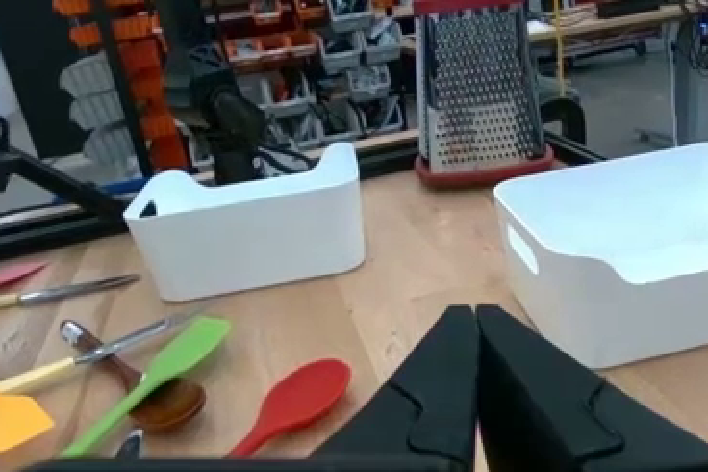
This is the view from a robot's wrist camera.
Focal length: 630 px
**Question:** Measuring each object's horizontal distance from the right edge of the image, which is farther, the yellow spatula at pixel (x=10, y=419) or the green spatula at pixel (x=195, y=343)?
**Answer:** the yellow spatula

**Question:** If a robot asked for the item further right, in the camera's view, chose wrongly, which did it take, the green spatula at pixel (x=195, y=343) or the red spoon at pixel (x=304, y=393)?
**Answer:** the green spatula

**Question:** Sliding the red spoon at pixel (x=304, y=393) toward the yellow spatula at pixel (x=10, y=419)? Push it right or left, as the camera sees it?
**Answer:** left

